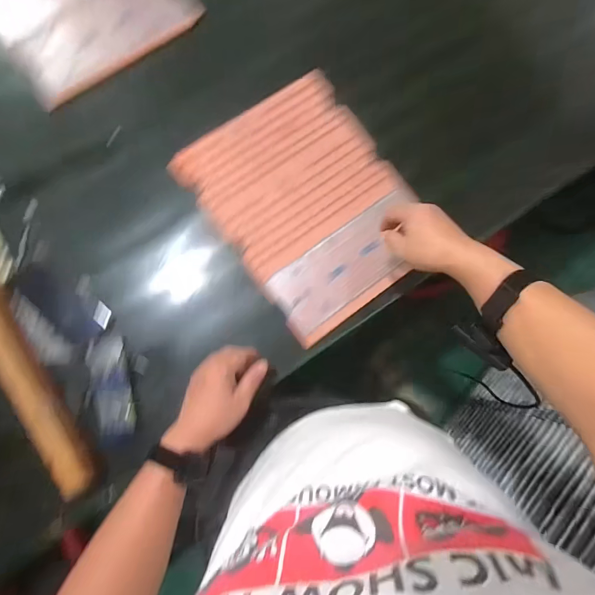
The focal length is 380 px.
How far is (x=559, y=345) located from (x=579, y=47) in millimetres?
878

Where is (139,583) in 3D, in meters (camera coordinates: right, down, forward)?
(-0.138, 0.250, 0.331)

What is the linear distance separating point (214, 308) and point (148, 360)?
0.124 m

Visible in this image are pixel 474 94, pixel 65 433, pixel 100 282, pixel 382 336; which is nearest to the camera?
pixel 65 433

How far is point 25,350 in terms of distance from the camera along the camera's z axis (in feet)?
1.798

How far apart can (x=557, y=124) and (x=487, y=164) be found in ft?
0.577

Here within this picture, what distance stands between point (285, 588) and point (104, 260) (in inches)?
20.67

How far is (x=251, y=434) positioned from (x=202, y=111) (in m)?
0.551

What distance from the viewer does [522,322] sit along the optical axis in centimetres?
34.7

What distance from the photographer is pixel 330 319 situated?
59.9 cm

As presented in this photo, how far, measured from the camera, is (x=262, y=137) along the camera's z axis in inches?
24.79

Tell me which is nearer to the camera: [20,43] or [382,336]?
[20,43]

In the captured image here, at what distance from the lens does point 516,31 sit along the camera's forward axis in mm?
913

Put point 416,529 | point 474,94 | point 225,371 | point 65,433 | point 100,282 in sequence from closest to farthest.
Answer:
point 416,529 < point 225,371 < point 65,433 < point 100,282 < point 474,94

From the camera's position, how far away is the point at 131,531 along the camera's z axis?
353mm

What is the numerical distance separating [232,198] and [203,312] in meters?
0.191

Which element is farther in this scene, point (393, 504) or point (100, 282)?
point (100, 282)

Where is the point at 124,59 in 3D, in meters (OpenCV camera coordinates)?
(-0.290, -0.398, 0.634)

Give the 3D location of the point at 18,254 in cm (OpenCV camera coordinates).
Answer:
(-42.9, -6.6, 58.3)

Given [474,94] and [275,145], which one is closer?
[275,145]

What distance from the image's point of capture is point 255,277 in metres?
0.598

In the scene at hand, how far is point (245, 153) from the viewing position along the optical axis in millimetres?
625

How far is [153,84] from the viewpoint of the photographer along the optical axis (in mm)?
635
